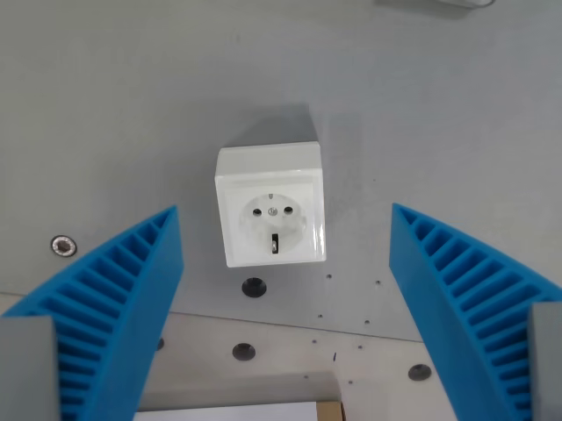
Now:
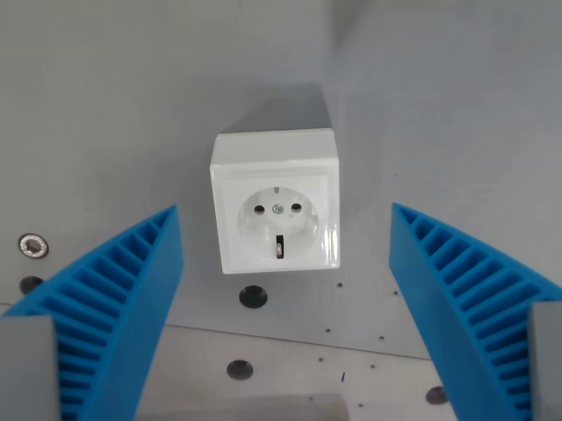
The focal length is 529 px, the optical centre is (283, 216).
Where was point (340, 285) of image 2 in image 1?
[329, 276]
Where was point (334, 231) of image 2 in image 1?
[320, 230]
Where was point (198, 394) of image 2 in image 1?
[207, 374]
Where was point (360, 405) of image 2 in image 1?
[350, 382]
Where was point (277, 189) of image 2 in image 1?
[271, 195]
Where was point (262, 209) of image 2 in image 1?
[259, 211]
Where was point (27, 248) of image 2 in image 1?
[58, 248]
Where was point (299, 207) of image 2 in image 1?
[290, 210]
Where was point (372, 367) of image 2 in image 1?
[360, 347]
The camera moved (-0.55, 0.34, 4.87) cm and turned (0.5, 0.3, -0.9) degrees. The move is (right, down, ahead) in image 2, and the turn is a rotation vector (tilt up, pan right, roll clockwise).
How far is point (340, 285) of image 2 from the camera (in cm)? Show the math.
In image 1: (329, 276)
Lens distortion: small
With the camera's turn undone = (329, 276) rotated by (-0.5, -0.3, 0.9) degrees = (325, 281)
Shift in x = 325 - 340 = -15 px
Pixels from centre = 325 - 283 = 42 px
Depth = (focal length × move right - pixels from centre × move ahead) / shift = (529 × (-0.55) - 42 × 4.87) / (-15) = (-290.95 - 204.54) / (-15) = -495.49 / (-15) = 33.0 cm
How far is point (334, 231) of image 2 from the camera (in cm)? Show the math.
In image 1: (320, 230)
Lens distortion: small
With the camera's turn undone = (320, 230) rotated by (-0.5, -0.3, 0.9) degrees = (317, 235)
Shift in x = 317 - 334 = -17 px
Pixels from centre = 317 - 283 = 34 px
Depth = (focal length × move right - pixels from centre × move ahead) / shift = (529 × (-0.55) - 34 × 4.87) / (-17) = (-290.95 - 165.58) / (-17) = -456.53 / (-17) = 26.9 cm
